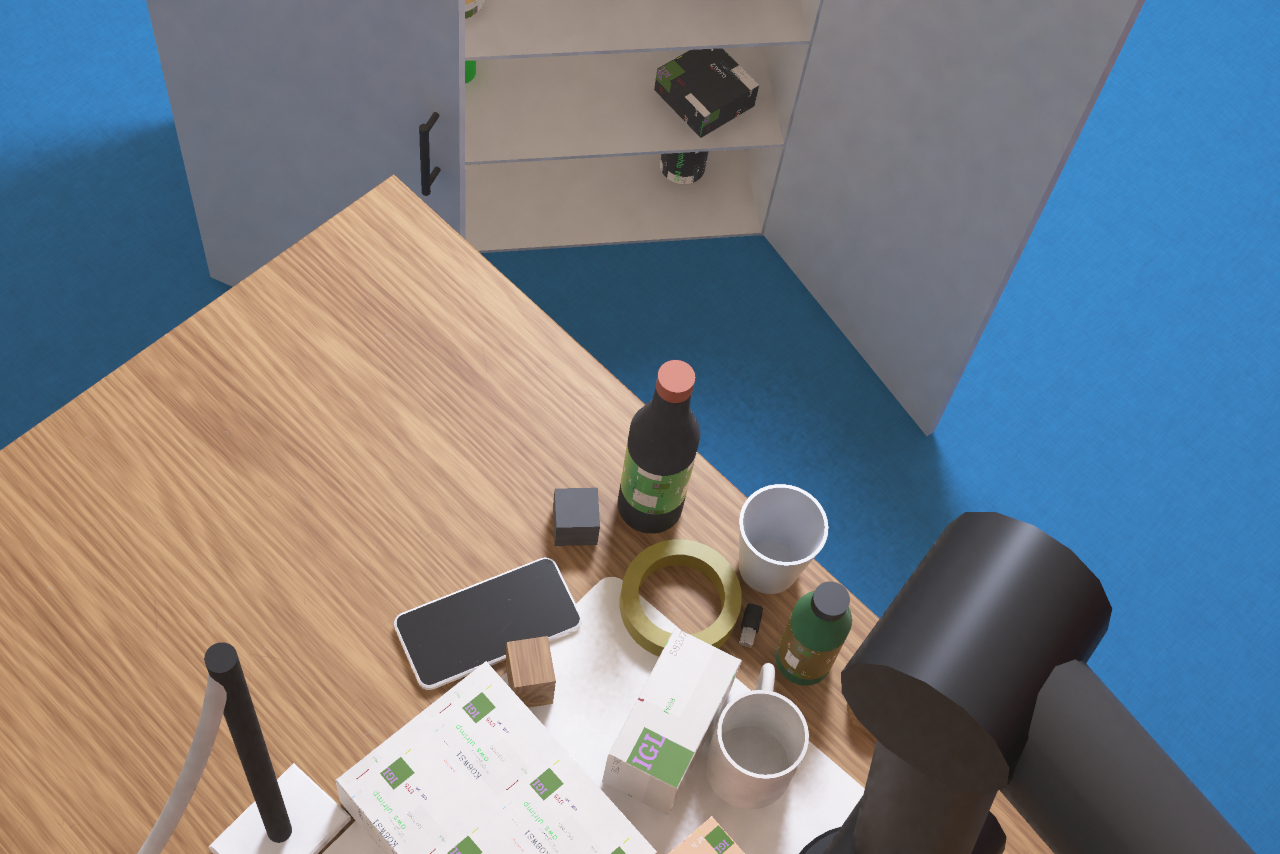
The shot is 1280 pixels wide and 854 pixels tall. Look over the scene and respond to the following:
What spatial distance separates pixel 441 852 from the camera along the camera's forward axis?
4.465ft

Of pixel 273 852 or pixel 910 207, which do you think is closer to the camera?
pixel 273 852

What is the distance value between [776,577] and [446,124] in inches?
29.29

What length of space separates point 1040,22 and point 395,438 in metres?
0.830

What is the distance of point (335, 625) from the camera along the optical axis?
1.509m

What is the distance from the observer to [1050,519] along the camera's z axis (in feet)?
8.086

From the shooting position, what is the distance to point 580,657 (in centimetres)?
151.2

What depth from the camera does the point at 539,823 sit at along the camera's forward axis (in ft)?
4.523

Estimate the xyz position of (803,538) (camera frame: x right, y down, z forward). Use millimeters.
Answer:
(145, 99, 1547)

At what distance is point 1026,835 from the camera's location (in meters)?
1.473

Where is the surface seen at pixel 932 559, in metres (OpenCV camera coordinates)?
(0.164, 0.074, 0.975)

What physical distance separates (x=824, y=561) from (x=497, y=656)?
981 mm

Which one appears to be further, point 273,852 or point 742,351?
point 742,351

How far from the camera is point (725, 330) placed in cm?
257.0

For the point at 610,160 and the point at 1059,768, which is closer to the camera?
the point at 1059,768

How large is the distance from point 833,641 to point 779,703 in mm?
68

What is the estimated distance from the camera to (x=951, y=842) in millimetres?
1124
